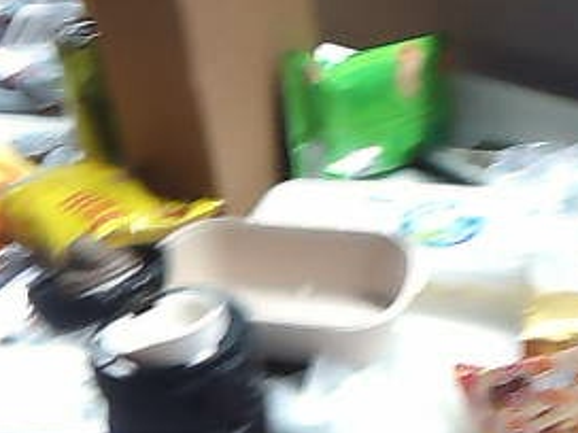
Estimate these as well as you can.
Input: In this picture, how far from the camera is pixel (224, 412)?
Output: 34.3 cm or so.
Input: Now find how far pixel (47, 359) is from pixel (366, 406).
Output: Best guess: 21.7 cm.
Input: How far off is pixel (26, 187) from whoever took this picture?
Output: Roughly 75.1 cm from the viewpoint.
